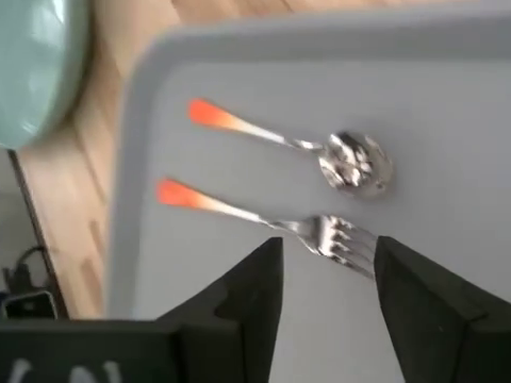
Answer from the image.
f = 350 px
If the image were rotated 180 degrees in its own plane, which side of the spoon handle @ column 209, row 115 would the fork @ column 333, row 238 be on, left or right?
left
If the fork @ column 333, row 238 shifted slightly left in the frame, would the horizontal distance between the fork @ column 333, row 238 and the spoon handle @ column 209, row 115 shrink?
yes
